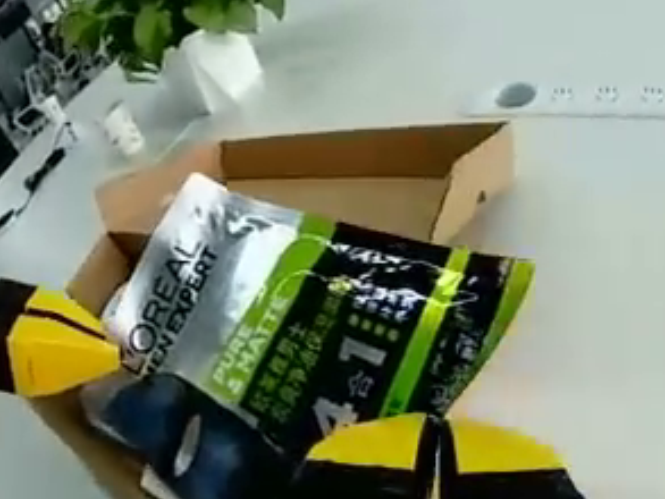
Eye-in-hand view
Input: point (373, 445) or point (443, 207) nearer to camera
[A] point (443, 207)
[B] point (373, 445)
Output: B
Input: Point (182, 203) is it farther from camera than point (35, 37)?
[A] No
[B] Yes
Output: A
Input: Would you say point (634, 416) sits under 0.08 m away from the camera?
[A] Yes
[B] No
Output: B
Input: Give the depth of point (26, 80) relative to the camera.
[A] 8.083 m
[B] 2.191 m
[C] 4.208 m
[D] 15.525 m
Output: C
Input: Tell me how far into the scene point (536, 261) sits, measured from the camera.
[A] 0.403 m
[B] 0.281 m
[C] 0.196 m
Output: B
